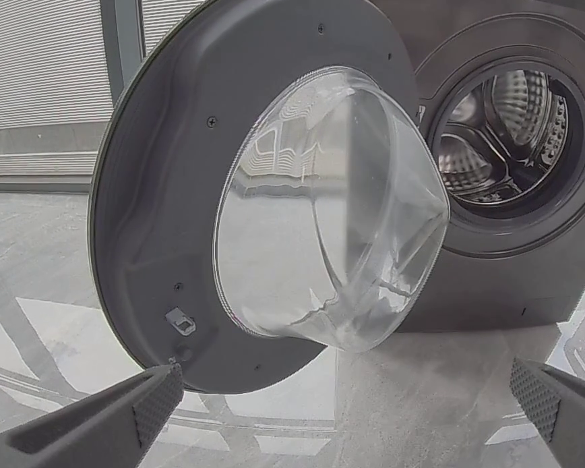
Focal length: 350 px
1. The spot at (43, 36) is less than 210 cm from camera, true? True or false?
true
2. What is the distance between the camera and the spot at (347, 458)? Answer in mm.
about 572 mm
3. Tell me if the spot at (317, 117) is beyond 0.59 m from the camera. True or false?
false
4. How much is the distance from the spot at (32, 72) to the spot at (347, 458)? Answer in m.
about 1.792 m
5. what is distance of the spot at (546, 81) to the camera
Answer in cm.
about 49.9 cm
